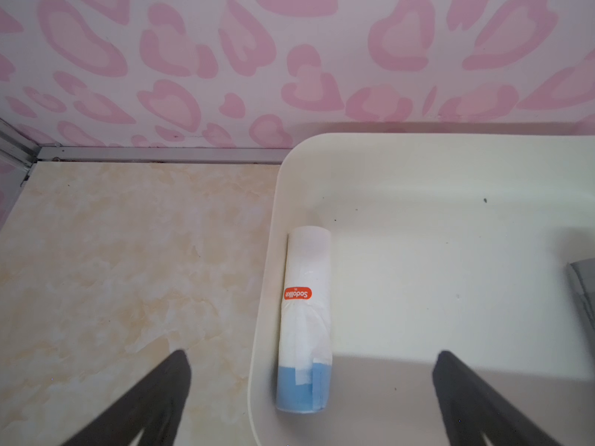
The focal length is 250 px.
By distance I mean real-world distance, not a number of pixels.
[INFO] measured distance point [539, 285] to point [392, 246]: 14.3 cm
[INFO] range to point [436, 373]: 9.2 cm
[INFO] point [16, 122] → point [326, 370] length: 53.4 cm
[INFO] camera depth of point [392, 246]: 26.6 cm
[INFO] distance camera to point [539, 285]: 23.1 cm
